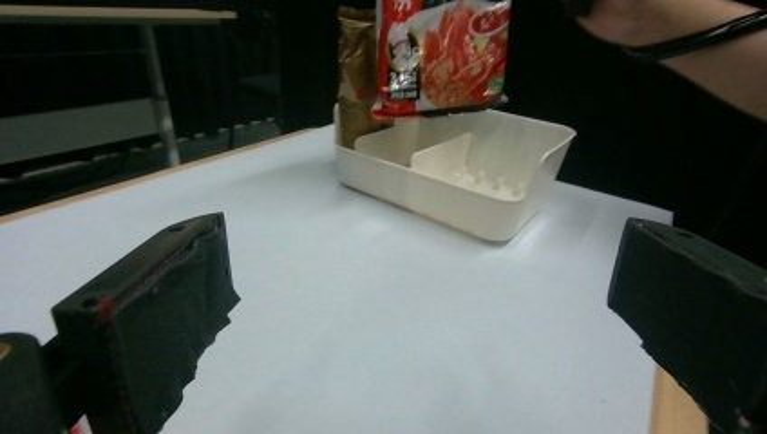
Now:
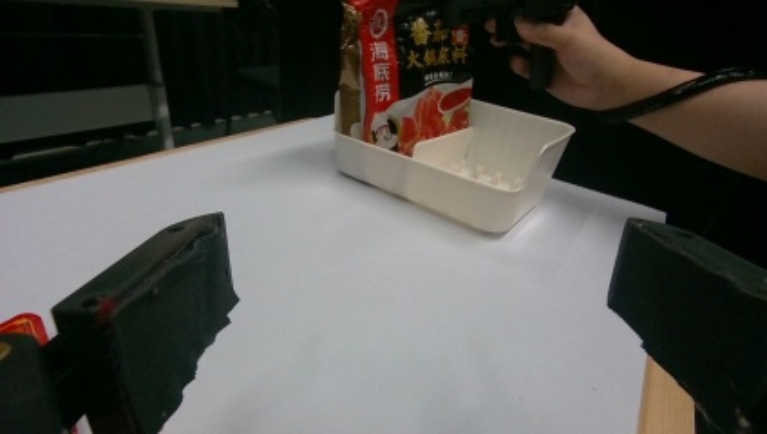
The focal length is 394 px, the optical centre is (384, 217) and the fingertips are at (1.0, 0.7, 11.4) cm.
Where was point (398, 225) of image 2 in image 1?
[401, 235]
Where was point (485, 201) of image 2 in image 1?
[487, 210]
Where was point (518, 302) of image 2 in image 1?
[523, 312]
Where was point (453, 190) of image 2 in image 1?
[454, 200]
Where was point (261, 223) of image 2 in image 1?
[266, 238]
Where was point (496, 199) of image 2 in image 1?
[498, 208]
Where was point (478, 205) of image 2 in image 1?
[480, 214]
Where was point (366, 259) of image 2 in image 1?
[370, 273]
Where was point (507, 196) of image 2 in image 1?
[509, 205]
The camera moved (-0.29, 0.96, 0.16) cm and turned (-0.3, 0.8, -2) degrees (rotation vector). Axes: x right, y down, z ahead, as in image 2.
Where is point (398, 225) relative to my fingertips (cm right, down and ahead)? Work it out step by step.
In image 1: (401, 235)
Lens distortion: small
With the camera's turn undone = (401, 235) rotated by (0.3, -0.8, 2) degrees = (395, 233)
Shift in y = 233 - 225 = 8 px, too small to triangulate
Depth by eye ≈ 37.5 cm
Right of the camera = (x - centre x) · depth / focal length = (398 - 384) · 37.5 / 394 = 1.3 cm
Down from the camera = (y - centre y) · depth / focal length = (225 - 217) · 37.5 / 394 = 0.8 cm
From the fingertips = (right, down, depth) - fingertips = (1.3, 0.8, 37.5) - (1.0, 0.7, 11.4) = (0.3, 0.1, 26.1) cm
Between the fingers? no
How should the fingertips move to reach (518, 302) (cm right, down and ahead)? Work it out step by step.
In image 1: (523, 312)
Lens distortion: small
With the camera's turn undone = (523, 312) rotated by (0.3, -0.8, 2) degrees = (513, 314)
Shift in y = 314 - 302 = 12 px
Pixels from centre = 314 - 217 = 97 px
Depth = (focal length · move down - pixels from centre · move ahead) / shift = (394 · 0.96 - 97 · 0.16) / 12 = (378.24 - 15.52) / 12 = 362.72 / 12 = 30.2 cm
Right of the camera = (x - centre x) · depth / focal length = (518 - 384) · 30.2 / 394 = 10.3 cm
Down from the camera = (y - centre y) · depth / focal length = (302 - 217) · 30.2 / 394 = 6.5 cm
From the fingertips = (right, down, depth) - fingertips = (10.3, 6.5, 30.2) - (1.0, 0.7, 11.4) = (9.3, 5.8, 18.8) cm
Between the fingers? no
